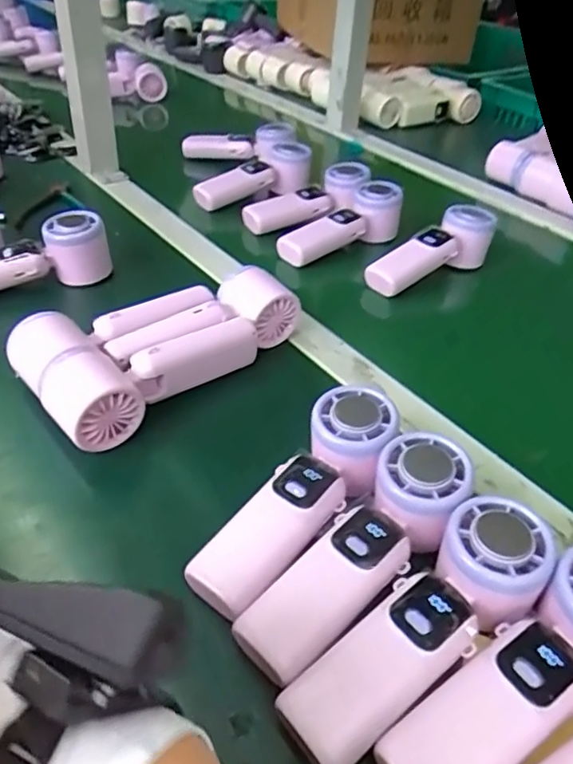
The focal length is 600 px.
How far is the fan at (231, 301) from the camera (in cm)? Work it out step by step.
Edges: (122, 366), (280, 282)
Physical span ≈ 14.6 cm
Apparent span = √((280 − 122)² + (366 − 282)²) = 179 px
Distance from the camera = focal length × physical span / apparent span = 600 × 14.6 / 179 = 48.9 cm
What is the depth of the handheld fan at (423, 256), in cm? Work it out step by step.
Edges: (381, 295), (494, 213)
Physical span ≈ 15.0 cm
Apparent span = √((494 − 381)² + (295 − 213)²) = 140 px
Distance from the camera = focal length × physical span / apparent span = 600 × 15.0 / 140 = 64.3 cm
